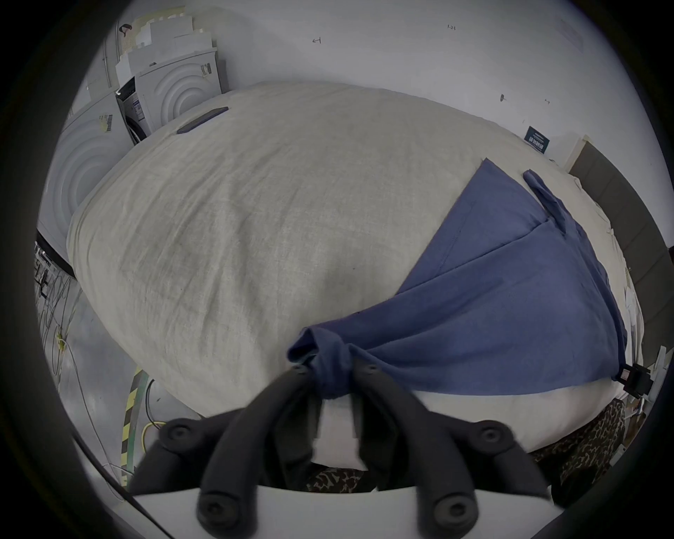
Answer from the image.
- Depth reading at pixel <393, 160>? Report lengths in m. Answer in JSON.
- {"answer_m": 0.229}
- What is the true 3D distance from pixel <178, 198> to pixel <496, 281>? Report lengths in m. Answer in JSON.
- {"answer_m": 0.370}
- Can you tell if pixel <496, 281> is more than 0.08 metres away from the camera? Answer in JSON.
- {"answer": true}
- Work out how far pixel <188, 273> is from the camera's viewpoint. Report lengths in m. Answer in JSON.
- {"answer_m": 0.139}
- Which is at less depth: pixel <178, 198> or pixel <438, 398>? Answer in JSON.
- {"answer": "pixel <438, 398>"}
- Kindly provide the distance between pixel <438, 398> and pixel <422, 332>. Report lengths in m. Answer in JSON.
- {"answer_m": 0.054}
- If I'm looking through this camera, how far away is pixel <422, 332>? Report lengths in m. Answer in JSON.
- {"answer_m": 0.131}
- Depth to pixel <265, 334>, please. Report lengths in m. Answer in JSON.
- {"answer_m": 0.120}
